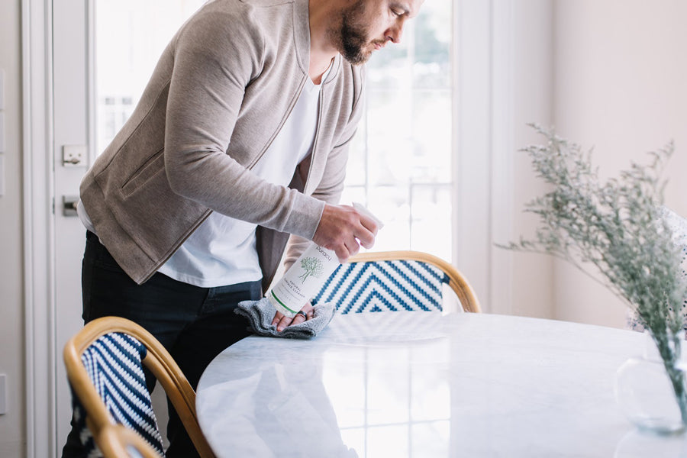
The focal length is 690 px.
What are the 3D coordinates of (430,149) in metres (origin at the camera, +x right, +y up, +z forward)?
(0.33, 0.30, 2.56)

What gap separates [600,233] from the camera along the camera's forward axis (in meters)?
0.76

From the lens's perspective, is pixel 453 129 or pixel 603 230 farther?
pixel 453 129

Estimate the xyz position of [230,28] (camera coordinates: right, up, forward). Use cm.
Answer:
(-19, 34, 117)

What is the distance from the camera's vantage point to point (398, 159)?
8.33 ft

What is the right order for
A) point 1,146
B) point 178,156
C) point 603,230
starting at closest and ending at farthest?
point 603,230, point 178,156, point 1,146

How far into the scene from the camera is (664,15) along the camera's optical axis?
2002mm

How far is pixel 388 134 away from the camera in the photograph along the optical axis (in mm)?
2523

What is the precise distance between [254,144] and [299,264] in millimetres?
252

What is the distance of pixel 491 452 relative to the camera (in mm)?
780

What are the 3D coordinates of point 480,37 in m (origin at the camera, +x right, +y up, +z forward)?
(0.50, 0.70, 2.52)

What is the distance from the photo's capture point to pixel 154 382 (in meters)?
1.43

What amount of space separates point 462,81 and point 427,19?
0.26m

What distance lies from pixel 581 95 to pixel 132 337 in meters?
1.91

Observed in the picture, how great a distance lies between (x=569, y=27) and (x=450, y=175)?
678mm

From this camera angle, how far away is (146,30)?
7.57 feet

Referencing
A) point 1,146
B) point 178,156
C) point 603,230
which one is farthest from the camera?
point 1,146

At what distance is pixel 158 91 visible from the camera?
1.30m

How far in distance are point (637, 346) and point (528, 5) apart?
1.68m

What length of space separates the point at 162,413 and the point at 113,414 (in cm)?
150

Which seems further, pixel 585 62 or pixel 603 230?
pixel 585 62

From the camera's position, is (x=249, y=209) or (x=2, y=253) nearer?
(x=249, y=209)

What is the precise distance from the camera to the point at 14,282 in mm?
2219
